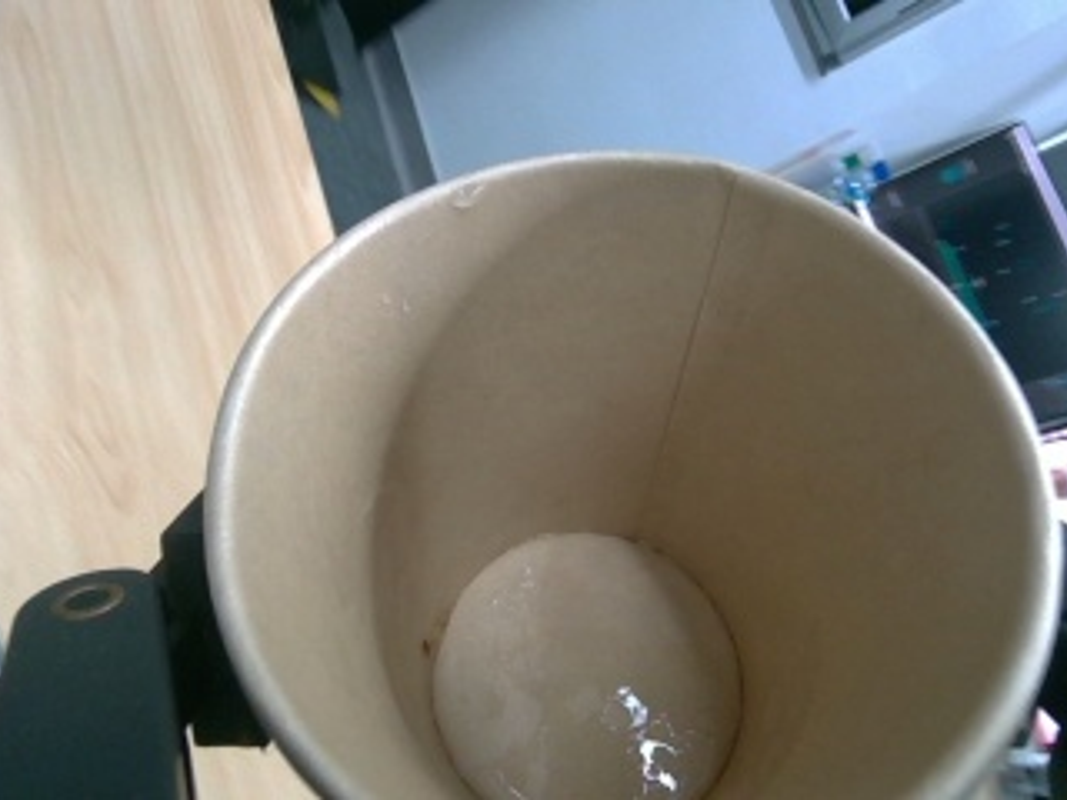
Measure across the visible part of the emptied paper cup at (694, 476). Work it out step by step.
Physical size: about 7.9 cm
Endpoints: (211, 472), (1042, 479)
Size in the image = sqrt((1042 - 211)^2 + (479 - 472)^2) = 831 px
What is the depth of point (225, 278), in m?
0.408
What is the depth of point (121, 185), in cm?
37.4
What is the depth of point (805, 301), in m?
0.095
